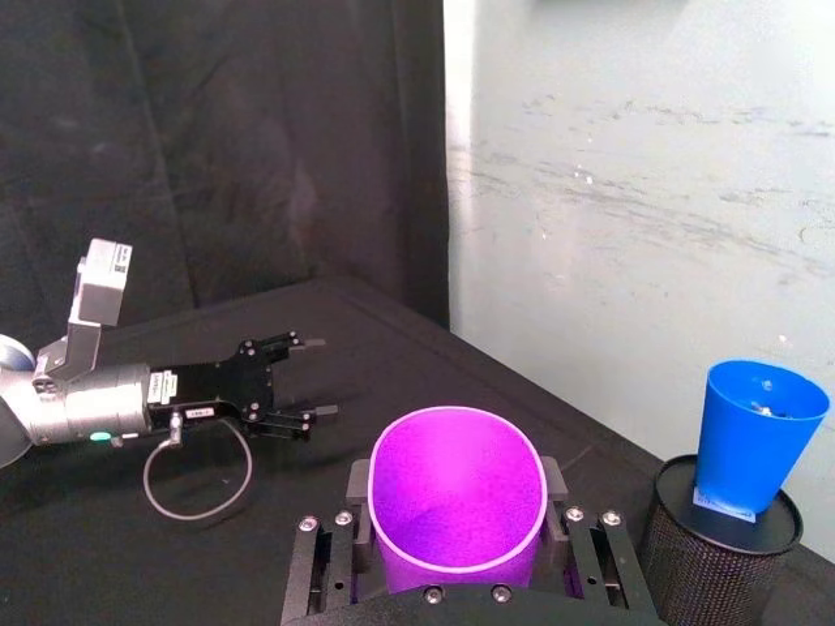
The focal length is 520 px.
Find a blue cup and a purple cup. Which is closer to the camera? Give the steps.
Blue cup: pixel (770, 429), depth ≈ 28.2 cm
Purple cup: pixel (457, 476), depth ≈ 16.8 cm
Comparison: 16.8 < 28.2
Answer: purple cup
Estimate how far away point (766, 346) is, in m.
0.634
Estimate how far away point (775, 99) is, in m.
0.558
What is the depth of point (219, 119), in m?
0.754
